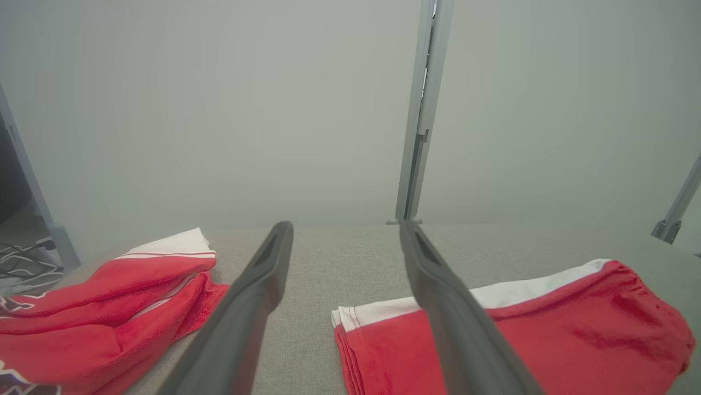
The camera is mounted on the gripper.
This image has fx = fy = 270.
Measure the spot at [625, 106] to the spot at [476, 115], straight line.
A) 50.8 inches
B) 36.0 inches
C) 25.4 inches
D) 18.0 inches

D

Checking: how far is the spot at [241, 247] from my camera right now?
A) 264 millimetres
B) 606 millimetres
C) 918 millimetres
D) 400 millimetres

D

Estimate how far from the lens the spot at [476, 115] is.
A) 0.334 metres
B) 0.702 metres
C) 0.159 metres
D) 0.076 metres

B

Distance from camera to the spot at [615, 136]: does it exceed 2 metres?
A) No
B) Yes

A

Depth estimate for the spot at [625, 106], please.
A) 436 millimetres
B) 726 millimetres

B

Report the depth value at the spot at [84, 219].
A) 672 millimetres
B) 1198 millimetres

A

